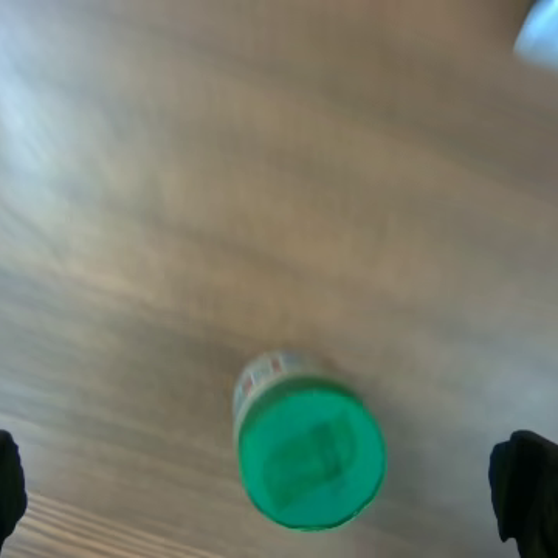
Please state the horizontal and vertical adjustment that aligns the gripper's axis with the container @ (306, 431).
right by 1.9 centimeters, then down by 8.6 centimeters
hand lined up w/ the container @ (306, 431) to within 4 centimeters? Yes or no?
no
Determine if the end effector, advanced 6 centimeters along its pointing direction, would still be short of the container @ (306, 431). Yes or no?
yes
